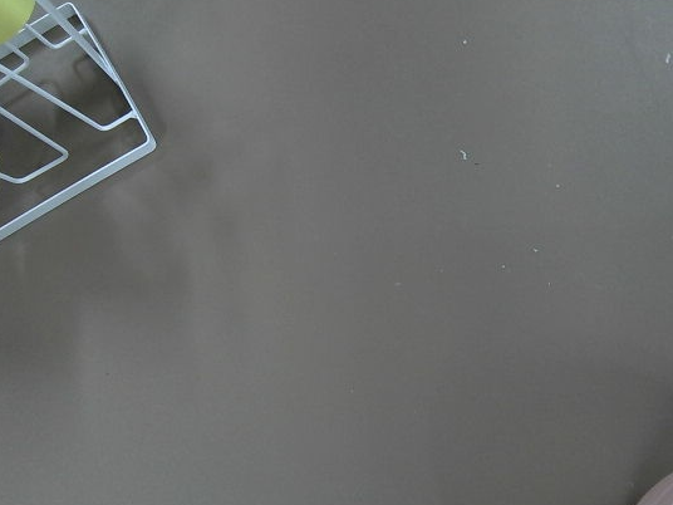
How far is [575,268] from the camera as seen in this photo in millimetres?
408

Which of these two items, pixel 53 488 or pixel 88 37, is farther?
pixel 88 37

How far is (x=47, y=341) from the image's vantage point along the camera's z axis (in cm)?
41.7

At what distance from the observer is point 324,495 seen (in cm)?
39.3

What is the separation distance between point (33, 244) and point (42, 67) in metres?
0.14

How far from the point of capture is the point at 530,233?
16.24 inches

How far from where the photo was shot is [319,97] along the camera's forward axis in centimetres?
43.4

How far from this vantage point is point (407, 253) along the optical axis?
41.4 centimetres

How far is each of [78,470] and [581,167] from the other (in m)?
0.41

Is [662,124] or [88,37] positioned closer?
[662,124]

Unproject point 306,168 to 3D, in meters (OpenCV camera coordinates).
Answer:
(-0.022, -0.061, 0.427)

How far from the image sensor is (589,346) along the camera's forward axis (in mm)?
399

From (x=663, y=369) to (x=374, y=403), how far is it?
0.644 ft

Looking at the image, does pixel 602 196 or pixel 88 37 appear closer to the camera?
pixel 602 196

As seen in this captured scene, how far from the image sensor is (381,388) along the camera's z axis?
1.317ft

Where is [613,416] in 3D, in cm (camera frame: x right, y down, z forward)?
(18.6, 11.0, 39.1)

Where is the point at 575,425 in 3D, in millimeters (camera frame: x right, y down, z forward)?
(161, 116, 392)

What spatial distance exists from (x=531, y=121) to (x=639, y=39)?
10.2 centimetres

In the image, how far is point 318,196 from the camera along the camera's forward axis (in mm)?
424

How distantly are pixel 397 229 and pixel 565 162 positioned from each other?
0.13m

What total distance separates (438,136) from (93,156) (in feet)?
0.83
